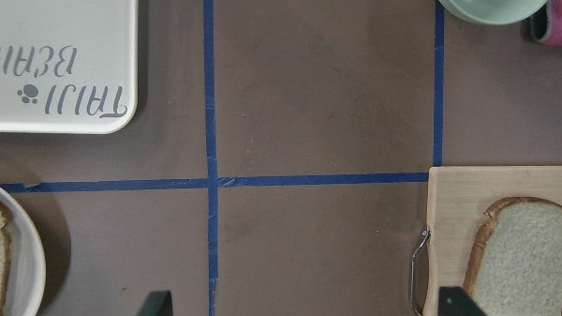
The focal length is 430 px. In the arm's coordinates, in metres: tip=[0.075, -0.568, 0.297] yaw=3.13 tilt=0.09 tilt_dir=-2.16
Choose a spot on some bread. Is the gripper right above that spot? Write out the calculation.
Bread: pixel (516, 274)
Spot straight below the gripper: (268, 192)
Error right in the image: about 0.255 m
Error up in the image: about -0.089 m
Image right, in the arm's axes = (cos(yaw), sin(yaw)) = (cos(3.13), sin(3.13)) = (-1.000, 0.012)
Image up, in the arm's axes = (-sin(yaw), cos(yaw)) = (-0.012, -1.000)
Move = error right * image right + error up * image up = 0.255 * (-1.000, 0.012) + (-0.089) * (-0.012, -1.000) = (-0.254, 0.092) m
Goal = tip + move = (0.075, -0.568) + (-0.254, 0.092) = (-0.179, -0.476) m
Distance to move = sqrt((-0.254)^2 + 0.092^2) = 0.270 m
Lined up (within 0.02 m)? 0.270 >= 0.02, so no
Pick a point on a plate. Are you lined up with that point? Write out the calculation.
Plate: pixel (27, 266)
Spot straight below the gripper: (268, 192)
Error right in the image: about -0.246 m
Error up in the image: about -0.071 m
Image right, in the arm's axes = (cos(yaw), sin(yaw)) = (cos(3.13), sin(3.13)) = (-1.000, 0.012)
Image up, in the arm's axes = (-sin(yaw), cos(yaw)) = (-0.012, -1.000)
Move = error right * image right + error up * image up = -0.246 * (-1.000, 0.012) + (-0.071) * (-0.012, -1.000) = (0.247, 0.068) m
Goal = tip + move = (0.075, -0.568) + (0.247, 0.068) = (0.322, -0.500) m
Distance to move = sqrt(0.247^2 + 0.068^2) = 0.256 m
Lined up (within 0.02 m)? 0.256 >= 0.02, so no
